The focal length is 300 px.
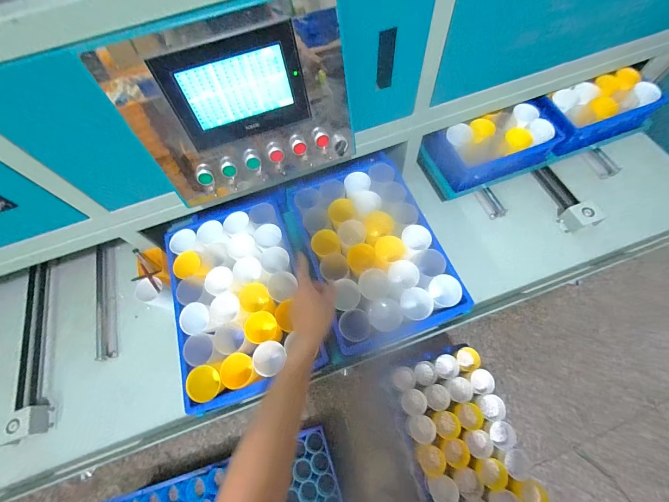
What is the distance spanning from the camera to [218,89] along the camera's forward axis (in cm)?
46.6

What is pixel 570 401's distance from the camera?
1098mm

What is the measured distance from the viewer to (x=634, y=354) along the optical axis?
1.11 metres

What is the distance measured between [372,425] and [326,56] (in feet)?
3.92

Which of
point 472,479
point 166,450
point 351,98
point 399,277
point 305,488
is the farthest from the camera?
point 166,450

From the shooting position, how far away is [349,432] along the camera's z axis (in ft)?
3.80

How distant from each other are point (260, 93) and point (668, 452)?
161.9cm

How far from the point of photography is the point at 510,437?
2.528 ft

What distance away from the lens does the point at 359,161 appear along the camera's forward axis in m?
0.78

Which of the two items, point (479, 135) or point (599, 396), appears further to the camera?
point (599, 396)

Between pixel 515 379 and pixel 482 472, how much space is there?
51.3 centimetres

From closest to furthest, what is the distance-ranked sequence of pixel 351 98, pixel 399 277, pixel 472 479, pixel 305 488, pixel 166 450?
1. pixel 351 98
2. pixel 399 277
3. pixel 472 479
4. pixel 305 488
5. pixel 166 450

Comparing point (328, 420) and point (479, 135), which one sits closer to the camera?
point (479, 135)

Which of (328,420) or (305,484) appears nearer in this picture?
(305,484)

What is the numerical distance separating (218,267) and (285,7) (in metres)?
0.48

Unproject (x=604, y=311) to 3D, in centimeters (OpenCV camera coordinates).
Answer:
(105.7, 23.5, 118.3)

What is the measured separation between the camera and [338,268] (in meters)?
0.65

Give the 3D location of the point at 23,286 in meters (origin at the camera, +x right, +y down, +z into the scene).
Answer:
(-0.904, 0.102, 0.878)

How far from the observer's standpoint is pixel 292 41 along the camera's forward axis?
45.1 cm

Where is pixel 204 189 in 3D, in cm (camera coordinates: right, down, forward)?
(-24.2, -11.5, 56.6)

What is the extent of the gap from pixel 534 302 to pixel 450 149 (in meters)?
0.84

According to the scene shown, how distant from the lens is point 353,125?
58.5 cm

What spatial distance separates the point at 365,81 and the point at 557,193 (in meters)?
0.65
